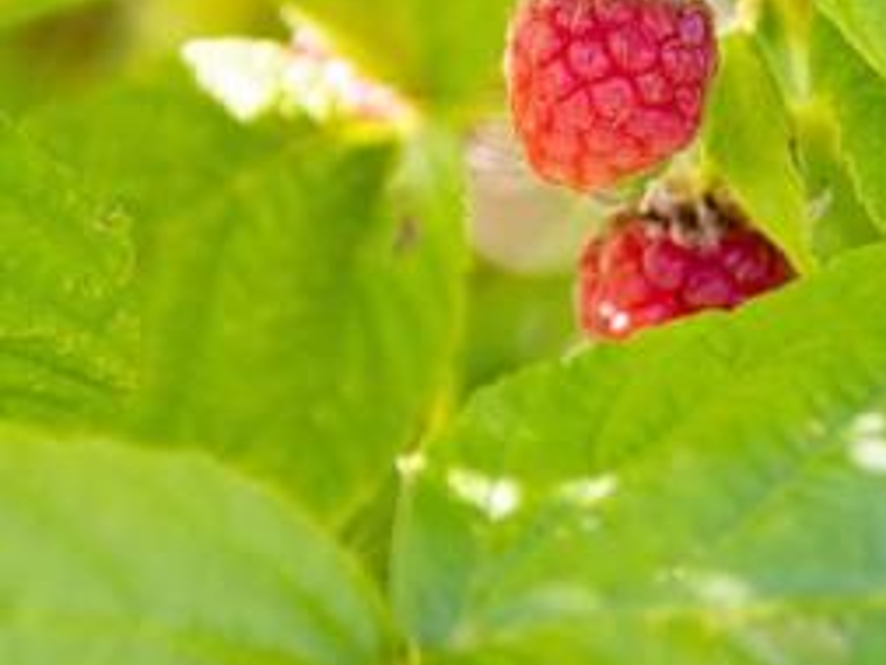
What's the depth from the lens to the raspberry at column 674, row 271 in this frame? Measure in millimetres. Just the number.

394

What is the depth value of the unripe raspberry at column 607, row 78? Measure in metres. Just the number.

0.367

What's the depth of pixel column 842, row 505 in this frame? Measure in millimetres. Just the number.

332

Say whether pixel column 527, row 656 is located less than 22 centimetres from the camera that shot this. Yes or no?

no

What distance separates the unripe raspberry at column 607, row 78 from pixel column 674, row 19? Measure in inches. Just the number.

0.3

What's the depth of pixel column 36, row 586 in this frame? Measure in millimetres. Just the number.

322

